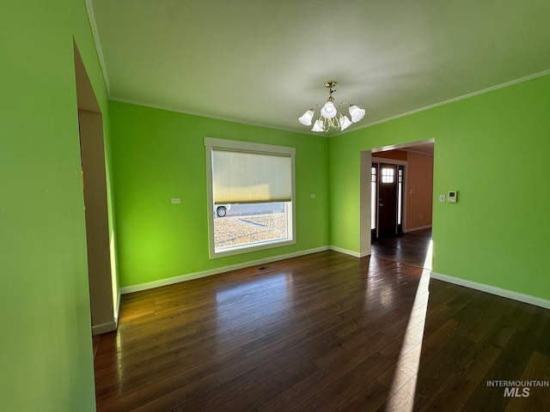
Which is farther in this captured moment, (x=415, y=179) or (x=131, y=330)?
(x=415, y=179)

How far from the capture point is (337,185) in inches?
189

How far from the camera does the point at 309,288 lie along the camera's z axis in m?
3.05

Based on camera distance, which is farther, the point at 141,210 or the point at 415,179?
the point at 415,179

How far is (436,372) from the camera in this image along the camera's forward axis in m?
1.64

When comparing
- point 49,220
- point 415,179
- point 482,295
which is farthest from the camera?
point 415,179

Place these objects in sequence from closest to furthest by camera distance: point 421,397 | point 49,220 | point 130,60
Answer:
point 49,220, point 421,397, point 130,60

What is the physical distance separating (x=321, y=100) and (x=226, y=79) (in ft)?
4.24

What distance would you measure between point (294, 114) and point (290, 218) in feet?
6.31

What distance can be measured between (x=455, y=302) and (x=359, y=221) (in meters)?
2.01

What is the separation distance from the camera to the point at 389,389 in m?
1.52

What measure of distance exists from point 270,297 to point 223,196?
171 cm

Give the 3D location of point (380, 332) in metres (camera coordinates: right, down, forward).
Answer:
(0.99, 1.19, 2.11)

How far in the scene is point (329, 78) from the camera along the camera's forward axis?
7.90 feet

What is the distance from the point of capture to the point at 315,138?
15.4 ft

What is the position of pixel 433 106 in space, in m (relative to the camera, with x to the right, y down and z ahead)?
(2.25, -1.42, 3.20)

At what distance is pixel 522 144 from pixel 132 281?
5.01 meters

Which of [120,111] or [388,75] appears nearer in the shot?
[388,75]

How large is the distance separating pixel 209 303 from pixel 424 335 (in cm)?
226

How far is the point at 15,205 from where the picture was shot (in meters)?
0.56

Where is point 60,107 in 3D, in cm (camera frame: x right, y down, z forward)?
(-87, -40, 91)

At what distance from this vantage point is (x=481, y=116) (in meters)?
2.81

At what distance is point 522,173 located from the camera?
8.34 ft
